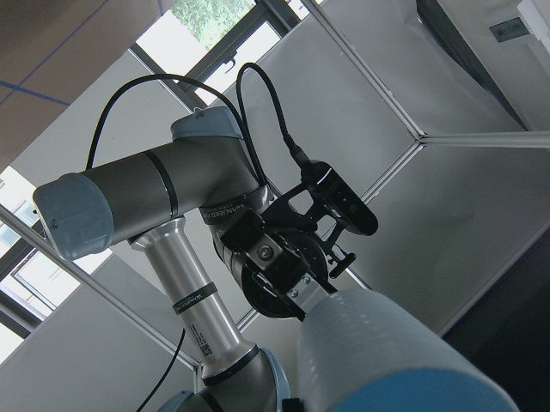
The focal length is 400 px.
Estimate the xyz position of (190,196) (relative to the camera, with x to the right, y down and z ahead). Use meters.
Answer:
(-0.087, -0.012, 0.408)

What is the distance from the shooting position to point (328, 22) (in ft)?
4.332

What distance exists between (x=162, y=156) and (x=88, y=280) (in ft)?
3.490

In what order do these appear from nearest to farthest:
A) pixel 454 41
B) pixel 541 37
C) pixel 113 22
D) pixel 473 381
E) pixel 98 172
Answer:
pixel 473 381 → pixel 98 172 → pixel 113 22 → pixel 541 37 → pixel 454 41

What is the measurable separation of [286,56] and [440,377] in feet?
8.820

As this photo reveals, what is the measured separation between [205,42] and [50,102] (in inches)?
68.46

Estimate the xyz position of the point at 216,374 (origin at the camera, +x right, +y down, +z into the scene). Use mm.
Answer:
(-99, 282, 676)

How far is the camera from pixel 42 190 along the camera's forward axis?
0.338 m

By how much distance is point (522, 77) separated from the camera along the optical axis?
104.79 inches

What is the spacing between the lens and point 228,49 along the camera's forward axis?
2.639 meters

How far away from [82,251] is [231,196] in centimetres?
15.3

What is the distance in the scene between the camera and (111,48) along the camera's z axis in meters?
1.107

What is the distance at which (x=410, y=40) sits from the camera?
2849 millimetres

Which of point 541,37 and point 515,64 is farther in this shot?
point 515,64

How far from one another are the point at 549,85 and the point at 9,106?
291.4 centimetres

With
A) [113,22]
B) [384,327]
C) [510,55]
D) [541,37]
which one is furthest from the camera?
[510,55]

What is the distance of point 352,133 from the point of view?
2.747m

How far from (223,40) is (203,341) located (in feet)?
7.731

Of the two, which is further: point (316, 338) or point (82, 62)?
point (82, 62)

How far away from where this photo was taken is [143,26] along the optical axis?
1.173 meters

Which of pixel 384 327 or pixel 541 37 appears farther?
pixel 541 37

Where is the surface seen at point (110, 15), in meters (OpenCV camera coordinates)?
(-0.381, -0.445, 0.921)

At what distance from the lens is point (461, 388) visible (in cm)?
12.0
